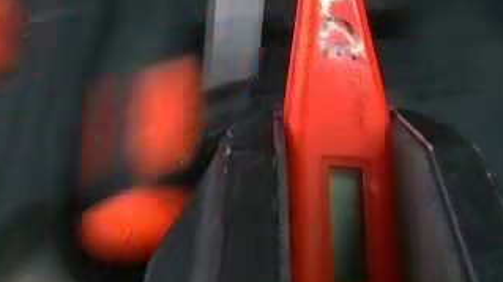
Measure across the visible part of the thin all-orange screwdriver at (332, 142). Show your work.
Actual size ≈ 1.5 cm
Endpoints: (288, 143), (390, 141)
Size in pixels = √((390 - 288)² + (143 - 141)²) = 102 px
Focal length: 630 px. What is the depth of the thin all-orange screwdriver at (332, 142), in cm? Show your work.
Distance = focal length × actual size / size in pixels = 630 × 1.5 / 102 = 9.3 cm
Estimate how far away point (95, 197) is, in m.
0.144
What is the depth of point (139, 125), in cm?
15.0
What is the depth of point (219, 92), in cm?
15.5
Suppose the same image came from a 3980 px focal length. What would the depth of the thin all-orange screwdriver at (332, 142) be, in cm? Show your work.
Distance = focal length × actual size / size in pixels = 3980 × 1.5 / 102 = 58.5 cm
